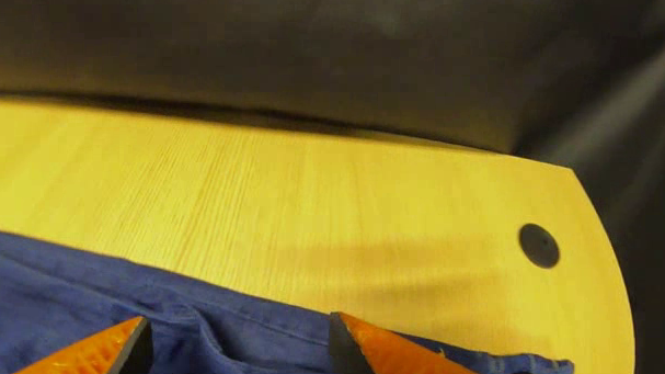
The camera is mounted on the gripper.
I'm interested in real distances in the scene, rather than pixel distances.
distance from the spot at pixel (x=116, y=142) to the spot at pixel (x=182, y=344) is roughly 8in
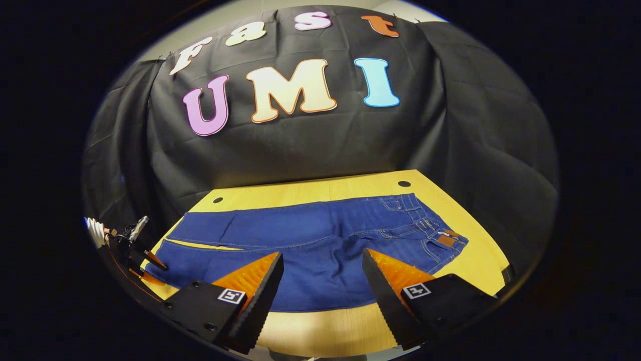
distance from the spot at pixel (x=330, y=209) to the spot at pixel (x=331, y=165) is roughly 9in
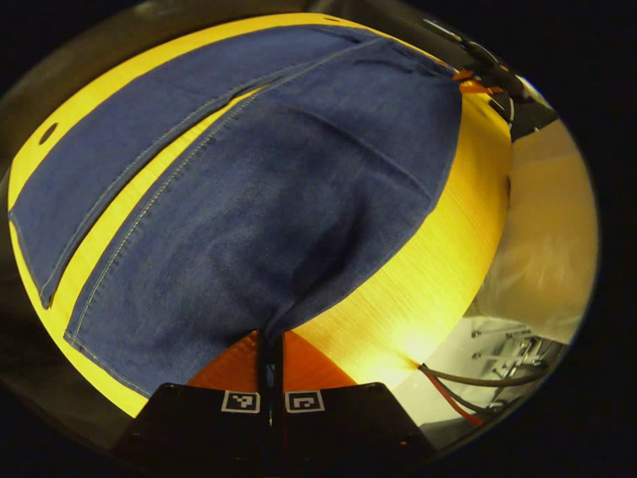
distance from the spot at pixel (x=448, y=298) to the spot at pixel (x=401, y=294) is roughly 2in
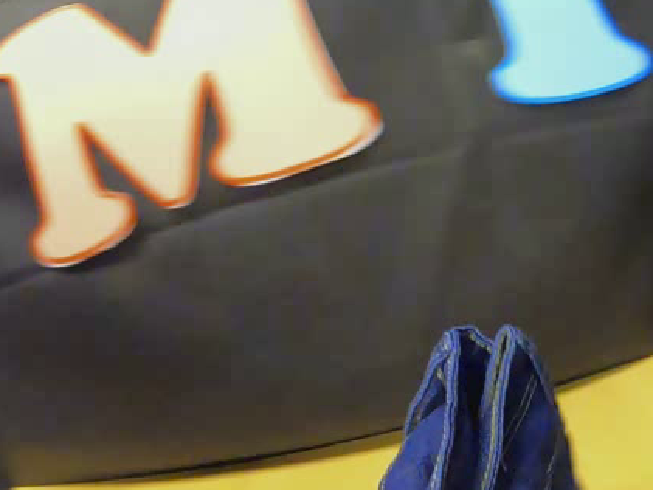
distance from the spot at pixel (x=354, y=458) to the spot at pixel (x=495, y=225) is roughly 10in
